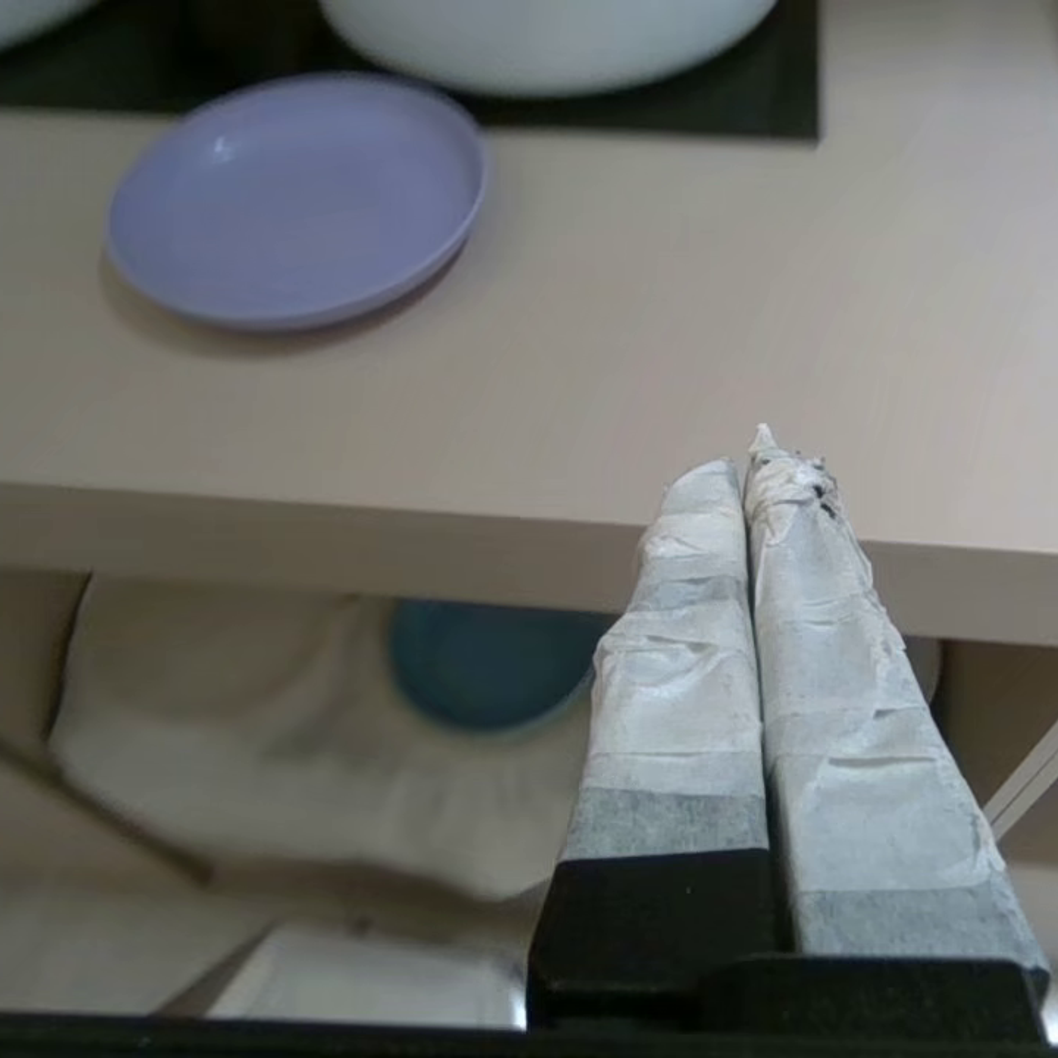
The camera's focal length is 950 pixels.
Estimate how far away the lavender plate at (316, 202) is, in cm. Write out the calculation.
Real size ≈ 18.7 cm
Opposite edges: (112, 202), (479, 202)
Size in the image = 479 - 112 = 367 px
Distance = focal length × real size / size in the image = 950 × 18.7 / 367 = 48.4 cm
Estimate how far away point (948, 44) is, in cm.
56.6
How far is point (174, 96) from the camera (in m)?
0.549
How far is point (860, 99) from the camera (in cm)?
53.7
